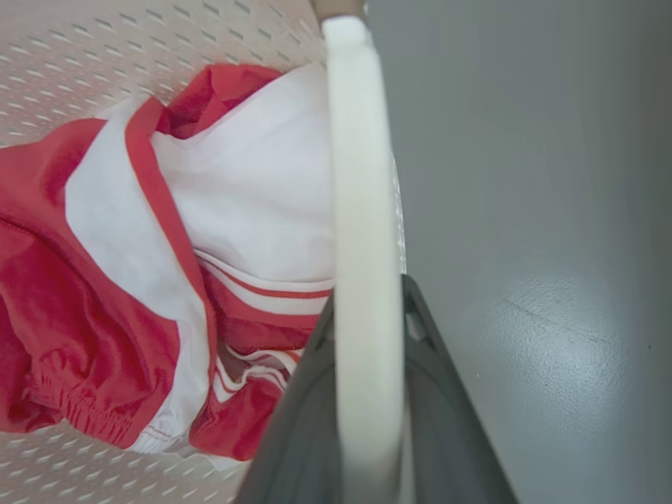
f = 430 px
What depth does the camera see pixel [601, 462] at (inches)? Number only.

6.9

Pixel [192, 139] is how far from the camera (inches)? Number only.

6.9

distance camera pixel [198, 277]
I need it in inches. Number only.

6.8

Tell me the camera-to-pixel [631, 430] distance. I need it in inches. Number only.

6.7

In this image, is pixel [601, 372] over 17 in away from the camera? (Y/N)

N

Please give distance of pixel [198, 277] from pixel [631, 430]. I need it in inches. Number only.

7.6

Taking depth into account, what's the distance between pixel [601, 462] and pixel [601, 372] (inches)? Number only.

1.5

